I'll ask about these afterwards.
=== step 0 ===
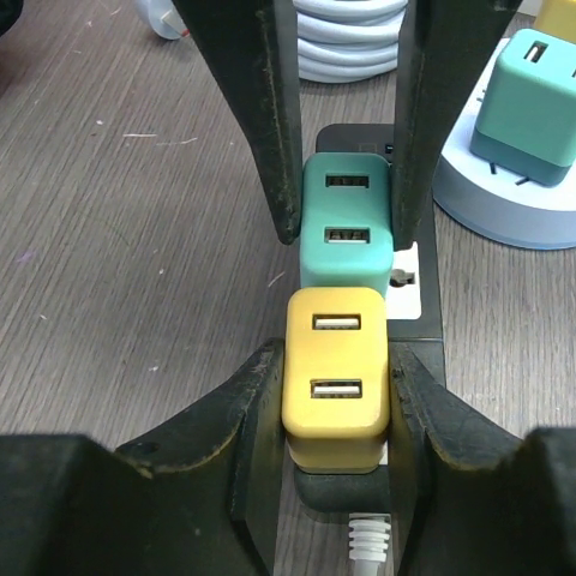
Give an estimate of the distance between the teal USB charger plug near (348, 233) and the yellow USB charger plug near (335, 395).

4.5 centimetres

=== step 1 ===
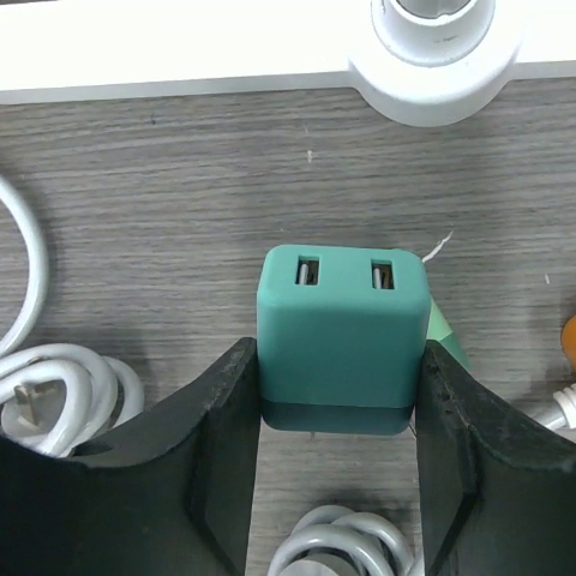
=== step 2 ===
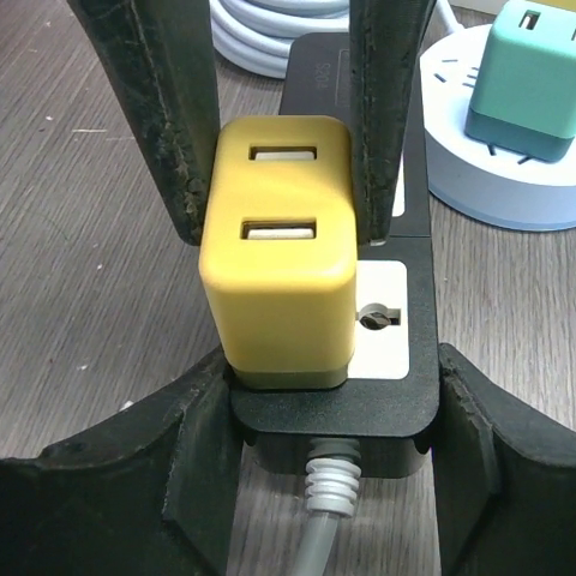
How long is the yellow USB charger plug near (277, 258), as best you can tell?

5.5 centimetres

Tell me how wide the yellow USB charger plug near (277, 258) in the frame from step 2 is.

2.5 centimetres

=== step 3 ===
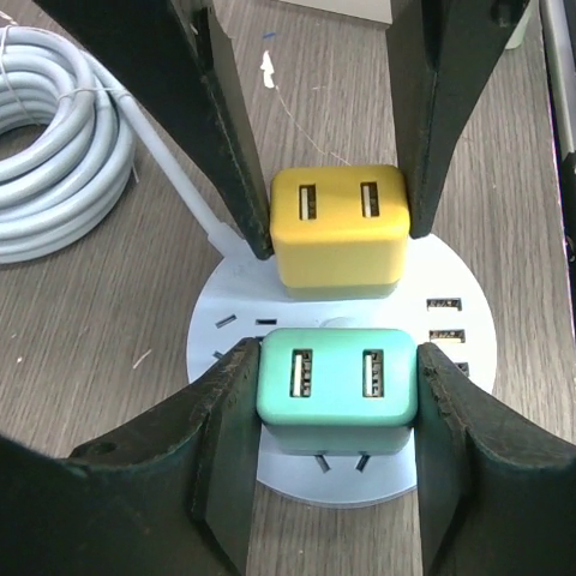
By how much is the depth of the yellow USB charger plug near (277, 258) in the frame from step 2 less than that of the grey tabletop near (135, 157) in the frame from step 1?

11.6 centimetres

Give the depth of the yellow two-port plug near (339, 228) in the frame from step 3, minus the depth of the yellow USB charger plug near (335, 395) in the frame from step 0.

2.2 centimetres

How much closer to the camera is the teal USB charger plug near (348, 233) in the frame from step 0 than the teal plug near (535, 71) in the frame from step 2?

3.1 centimetres

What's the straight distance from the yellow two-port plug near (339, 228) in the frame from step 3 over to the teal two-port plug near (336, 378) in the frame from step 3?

4.2 centimetres

